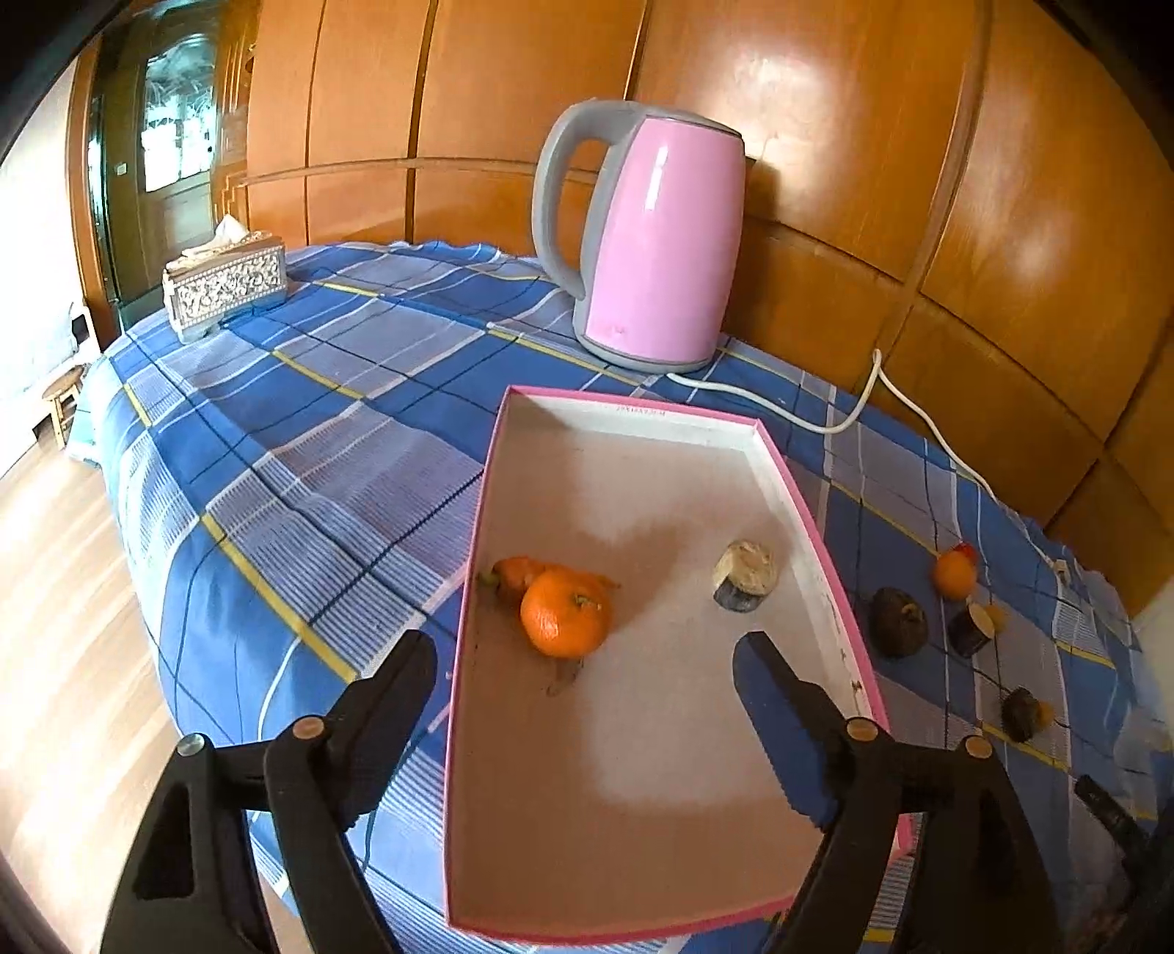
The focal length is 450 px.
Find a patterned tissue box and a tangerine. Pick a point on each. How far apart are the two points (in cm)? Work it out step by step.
Patterned tissue box: at (234, 286), depth ≈ 37.1 cm
Tangerine: at (564, 604), depth ≈ 17.4 cm
Gap in the image plane ≈ 51.7 cm
Depth gap = 37.1 - 17.4 = 19.7 cm
Total distance = sqrt(gap in the image plane^2 + depth gap^2) = sqrt(51.7^2 + 19.7^2) = 55.3 cm
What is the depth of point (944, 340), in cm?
36.9
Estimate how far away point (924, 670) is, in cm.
21.8
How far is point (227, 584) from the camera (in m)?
0.185
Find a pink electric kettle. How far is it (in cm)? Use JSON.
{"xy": [662, 230], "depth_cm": 30.4}
